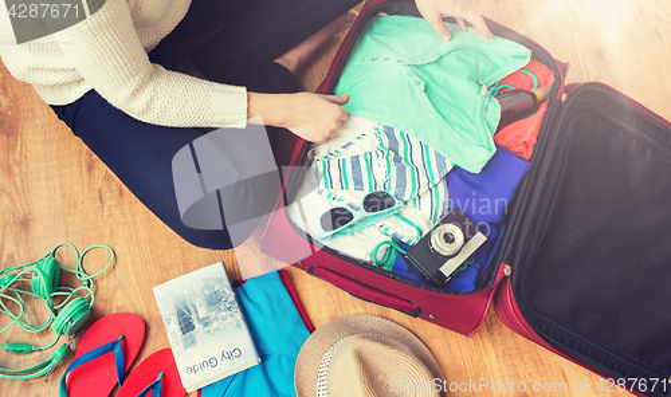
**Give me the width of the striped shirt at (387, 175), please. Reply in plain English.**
Close to 22.8 cm.

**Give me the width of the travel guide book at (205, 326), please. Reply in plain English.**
Close to 13.9 cm.

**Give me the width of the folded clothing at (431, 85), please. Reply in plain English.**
Close to 27.2 cm.

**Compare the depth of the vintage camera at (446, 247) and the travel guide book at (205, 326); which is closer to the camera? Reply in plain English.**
It looks like the vintage camera is nearer.

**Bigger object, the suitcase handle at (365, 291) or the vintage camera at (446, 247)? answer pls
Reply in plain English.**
That would be the suitcase handle.

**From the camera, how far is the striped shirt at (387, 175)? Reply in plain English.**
Looks like 77.2 cm.

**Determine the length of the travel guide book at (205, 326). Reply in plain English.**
It's about 19.9 cm long.

